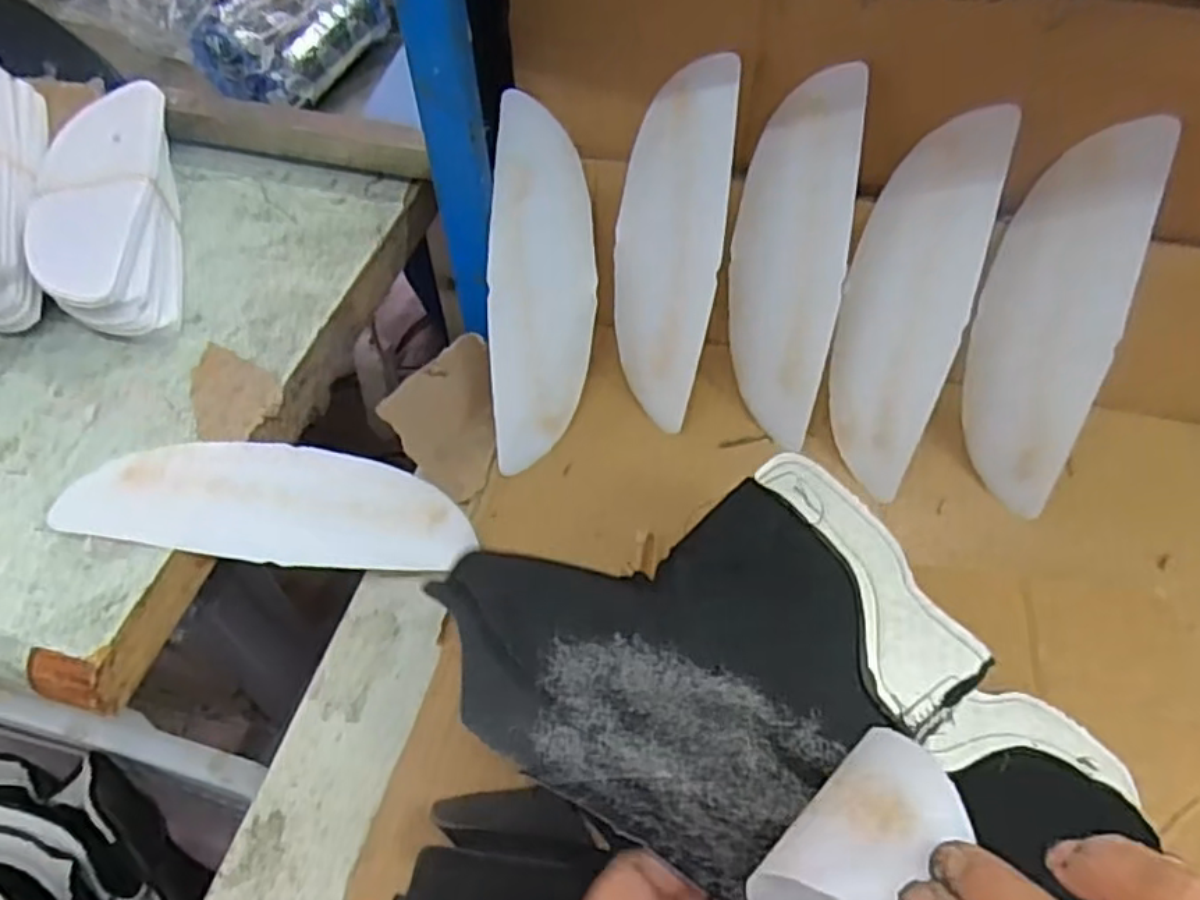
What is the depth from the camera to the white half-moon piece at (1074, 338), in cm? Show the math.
Edges: (1148, 115), (1015, 514)
Physical size across the view ≈ 23.2 cm
Size in pixels = √((1148 - 1015)² + (514 - 115)²) = 421 px
Focal length ≈ 830 px
Distance from the camera = focal length · physical size / size in pixels = 830 · 23.2 / 421 = 45.7 cm
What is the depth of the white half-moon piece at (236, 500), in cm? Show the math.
Edges: (66, 489), (477, 545)
Physical size across the view ≈ 23.5 cm
Size in pixels = √((477 - 66)² + (545 - 489)²) = 415 px
Distance from the camera = focal length · physical size / size in pixels = 830 · 23.5 / 415 = 47.0 cm
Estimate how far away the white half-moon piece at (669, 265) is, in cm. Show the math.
Edges: (703, 56), (664, 431)
Physical size across the view ≈ 22.4 cm
Size in pixels = √((703 - 664)² + (431 - 56)²) = 377 px
Distance from the camera = focal length · physical size / size in pixels = 830 · 22.4 / 377 = 49.3 cm
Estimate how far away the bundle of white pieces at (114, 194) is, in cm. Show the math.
Edges: (118, 88), (130, 338)
Physical size across the view ≈ 17.1 cm
Size in pixels = √((130 - 118)² + (338 - 88)²) = 250 px
Distance from the camera = focal length · physical size / size in pixels = 830 · 17.1 / 250 = 56.8 cm
